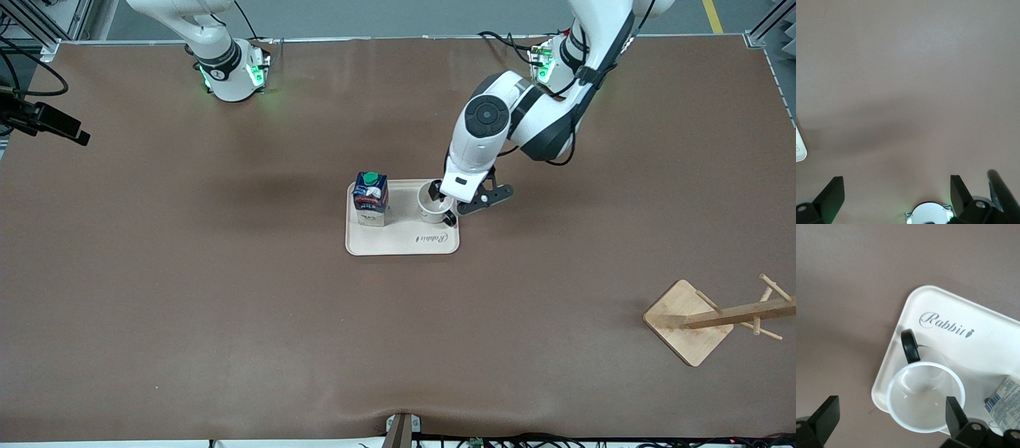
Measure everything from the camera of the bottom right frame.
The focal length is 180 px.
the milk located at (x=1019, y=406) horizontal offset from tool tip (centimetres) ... right 16.8
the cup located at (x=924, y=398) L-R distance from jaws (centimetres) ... right 4.4
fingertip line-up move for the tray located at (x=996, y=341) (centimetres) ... right 15.7 and up 4.6
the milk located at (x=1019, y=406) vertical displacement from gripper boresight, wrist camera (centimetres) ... down 3.8
